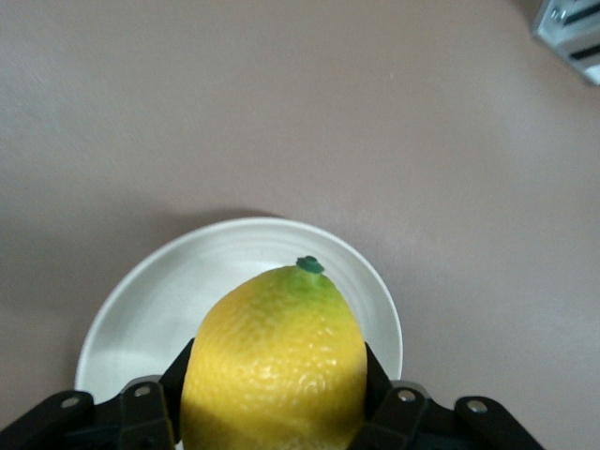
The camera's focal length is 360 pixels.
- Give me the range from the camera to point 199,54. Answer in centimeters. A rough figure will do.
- 21 centimeters.
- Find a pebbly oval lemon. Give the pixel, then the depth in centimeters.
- 274,361, 11 centimeters
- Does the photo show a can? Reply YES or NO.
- NO.
